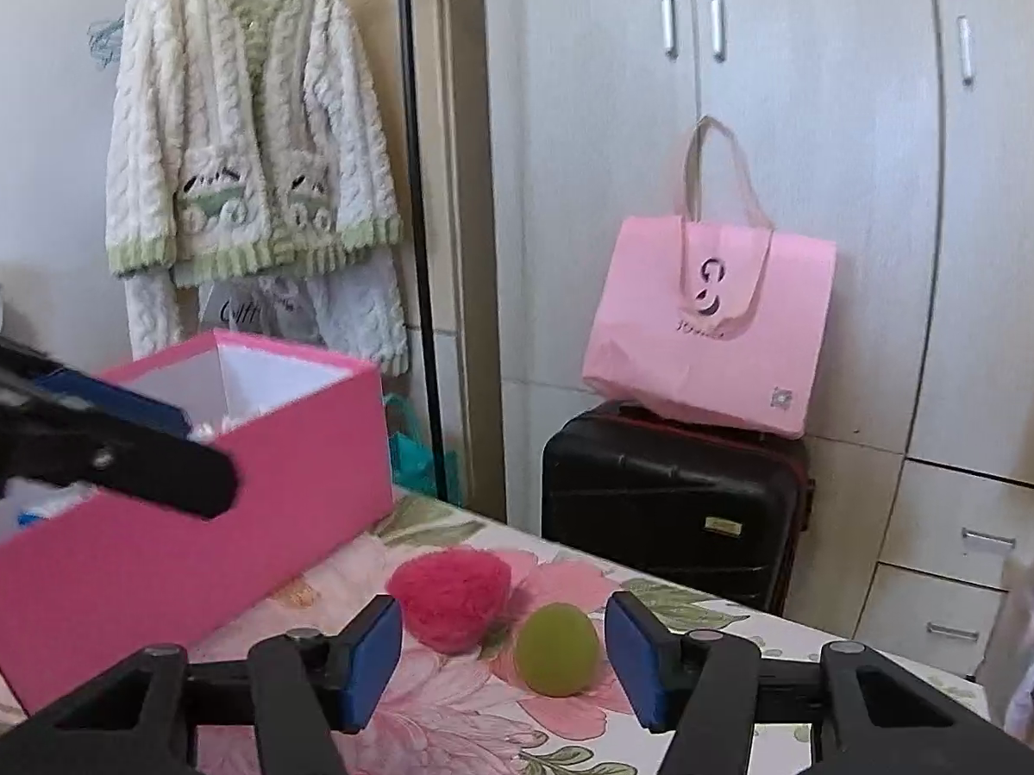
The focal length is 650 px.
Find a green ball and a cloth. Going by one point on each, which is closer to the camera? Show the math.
Green ball: at (555, 645), depth ~ 28.9 cm
Cloth: at (248, 159), depth ~ 95.6 cm
Compare the depths: 28.9 < 95.6
Answer: green ball
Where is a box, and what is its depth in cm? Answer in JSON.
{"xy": [66, 594], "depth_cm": 25.0}
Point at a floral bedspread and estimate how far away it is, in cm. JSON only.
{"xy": [454, 722], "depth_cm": 28.0}
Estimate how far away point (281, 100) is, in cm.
97.8
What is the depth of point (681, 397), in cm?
80.9
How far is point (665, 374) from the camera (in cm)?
82.3
